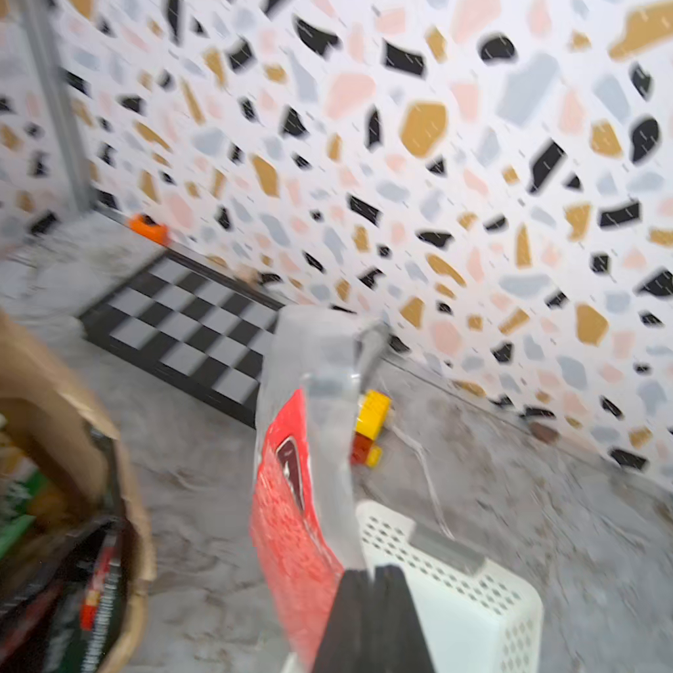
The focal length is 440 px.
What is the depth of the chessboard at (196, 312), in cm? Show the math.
True size ≈ 18.3 cm
Endpoints: (162, 379), (217, 272)
Size in pixels = √((217 − 162)² + (379 − 272)²) = 120 px
Depth = focal length × true size ÷ size in pixels = 440 × 18.3 ÷ 120 = 67.1 cm
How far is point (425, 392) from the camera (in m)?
0.692
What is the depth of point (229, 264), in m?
0.788
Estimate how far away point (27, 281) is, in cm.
66.3
